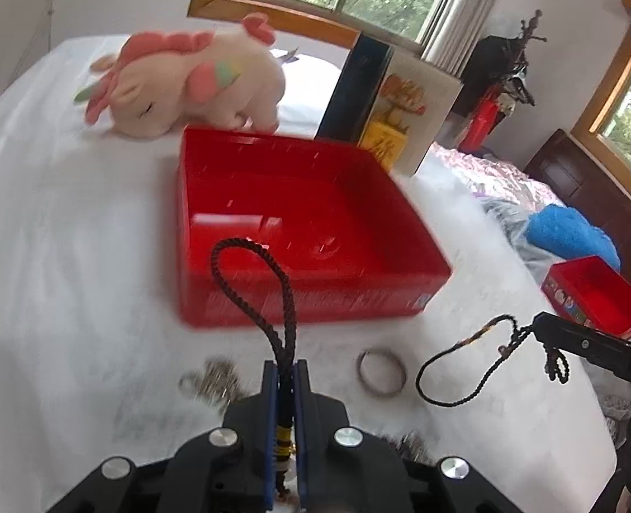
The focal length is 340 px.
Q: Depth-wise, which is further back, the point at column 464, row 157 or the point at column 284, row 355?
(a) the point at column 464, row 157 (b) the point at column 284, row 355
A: (a)
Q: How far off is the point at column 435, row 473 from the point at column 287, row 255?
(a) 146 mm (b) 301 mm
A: (b)
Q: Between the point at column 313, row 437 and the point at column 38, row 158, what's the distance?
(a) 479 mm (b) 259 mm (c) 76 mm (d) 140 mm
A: (a)
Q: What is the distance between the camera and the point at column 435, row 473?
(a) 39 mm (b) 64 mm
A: (b)
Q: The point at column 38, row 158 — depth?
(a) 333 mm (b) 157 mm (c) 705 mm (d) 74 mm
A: (a)
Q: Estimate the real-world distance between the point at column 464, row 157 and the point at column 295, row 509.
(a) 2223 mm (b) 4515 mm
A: (a)
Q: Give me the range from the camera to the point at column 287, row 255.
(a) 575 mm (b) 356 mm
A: (b)
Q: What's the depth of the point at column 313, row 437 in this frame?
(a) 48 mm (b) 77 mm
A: (b)
